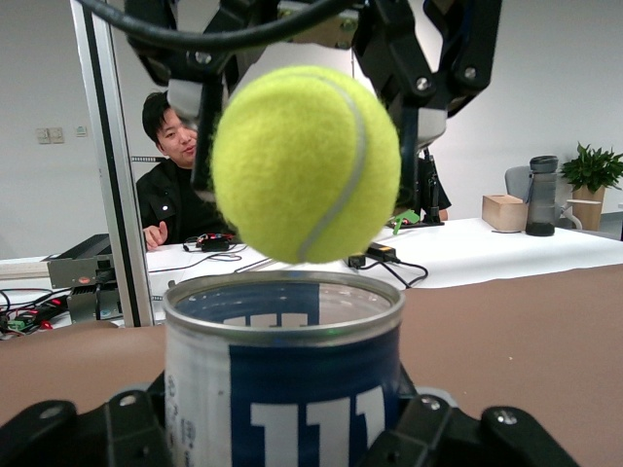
Determine the physical width of the yellow-green tennis ball at (306, 153). Measure in centimetres. Roughly is fine. Return JSON.

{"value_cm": 6}

How far back from the lens is the yellow-green tennis ball at (306, 153) (centimetres)? Roughly is fine. Return JSON.

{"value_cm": 10}

What's the depth of the can at (282, 372) in this frame (centimetres)? Roughly is fine. Return JSON.

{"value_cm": 9}

